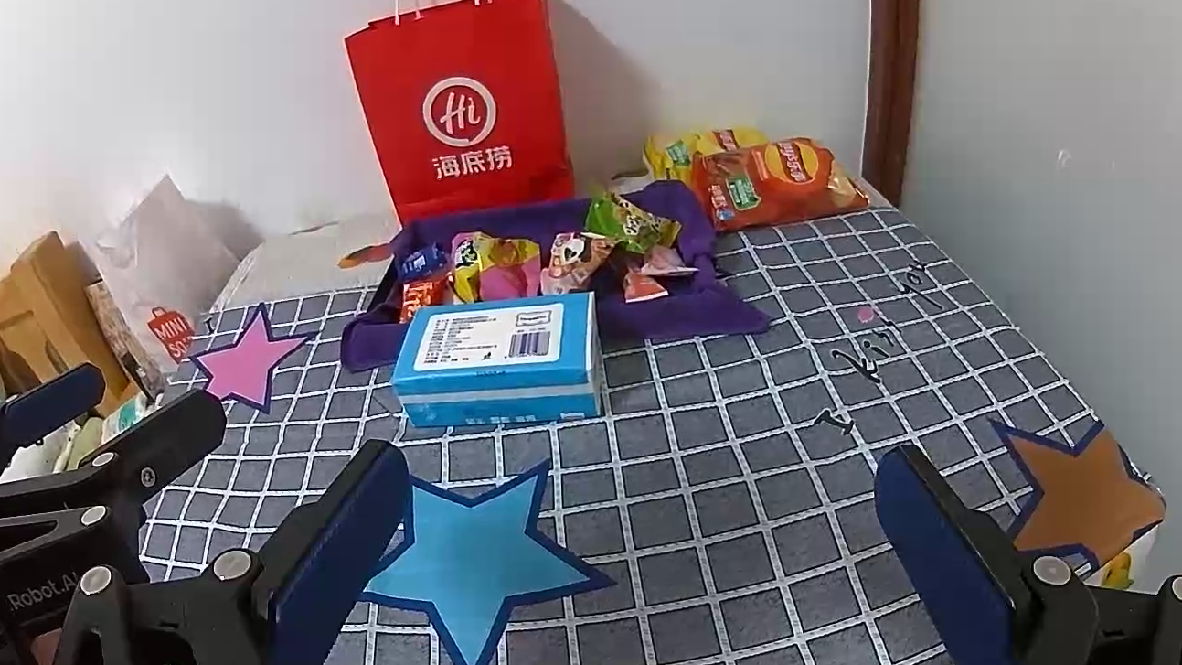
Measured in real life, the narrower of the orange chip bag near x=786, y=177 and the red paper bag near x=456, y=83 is the orange chip bag.
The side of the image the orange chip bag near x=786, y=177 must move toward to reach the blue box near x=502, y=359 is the left.
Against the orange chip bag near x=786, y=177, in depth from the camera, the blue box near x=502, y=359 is closer.
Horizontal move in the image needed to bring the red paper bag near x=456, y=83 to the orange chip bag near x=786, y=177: right.
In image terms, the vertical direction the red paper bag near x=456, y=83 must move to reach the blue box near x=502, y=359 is down.
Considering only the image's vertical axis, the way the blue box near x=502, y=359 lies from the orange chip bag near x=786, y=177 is down.
